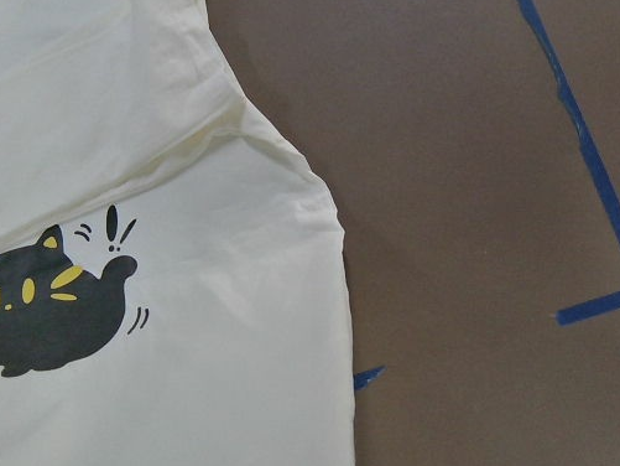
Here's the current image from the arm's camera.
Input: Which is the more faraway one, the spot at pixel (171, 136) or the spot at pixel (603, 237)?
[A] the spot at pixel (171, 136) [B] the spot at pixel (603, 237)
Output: A
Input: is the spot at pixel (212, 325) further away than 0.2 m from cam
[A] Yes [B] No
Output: A
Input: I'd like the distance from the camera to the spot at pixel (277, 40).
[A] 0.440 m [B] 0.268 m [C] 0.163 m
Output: A
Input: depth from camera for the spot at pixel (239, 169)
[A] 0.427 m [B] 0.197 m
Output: A
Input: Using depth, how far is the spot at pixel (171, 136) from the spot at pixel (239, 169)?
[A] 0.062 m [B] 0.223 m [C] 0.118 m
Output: A
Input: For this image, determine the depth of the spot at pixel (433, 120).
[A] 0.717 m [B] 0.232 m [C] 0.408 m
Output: C
